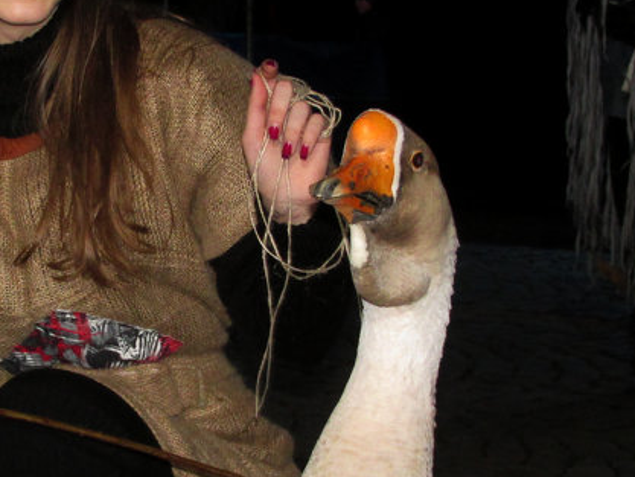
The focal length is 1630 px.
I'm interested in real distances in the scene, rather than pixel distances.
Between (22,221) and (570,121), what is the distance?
161 inches

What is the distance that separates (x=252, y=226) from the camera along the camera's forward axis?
2981 millimetres

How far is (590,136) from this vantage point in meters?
6.75

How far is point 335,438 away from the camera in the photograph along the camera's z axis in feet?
7.80

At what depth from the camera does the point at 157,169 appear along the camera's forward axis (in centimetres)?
313

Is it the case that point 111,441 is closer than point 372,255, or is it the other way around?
point 372,255

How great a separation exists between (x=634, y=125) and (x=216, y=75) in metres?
3.68

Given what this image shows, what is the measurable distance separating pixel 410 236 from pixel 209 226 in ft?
2.78

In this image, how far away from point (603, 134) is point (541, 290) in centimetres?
249

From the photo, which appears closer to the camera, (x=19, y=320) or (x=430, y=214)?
(x=430, y=214)

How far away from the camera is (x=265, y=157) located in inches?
112

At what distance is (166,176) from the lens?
3144 mm

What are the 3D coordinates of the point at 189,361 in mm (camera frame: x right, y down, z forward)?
(-249, 241, 3180)

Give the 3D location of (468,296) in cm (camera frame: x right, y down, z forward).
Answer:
(80, 31, 892)

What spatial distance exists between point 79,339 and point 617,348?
4.91 meters

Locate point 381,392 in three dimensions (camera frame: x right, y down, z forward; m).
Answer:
(0.09, 0.22, 2.38)

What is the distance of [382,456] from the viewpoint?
92.9 inches

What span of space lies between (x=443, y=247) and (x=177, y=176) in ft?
2.87

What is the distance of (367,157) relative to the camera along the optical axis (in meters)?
2.19

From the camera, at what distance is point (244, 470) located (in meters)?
3.20
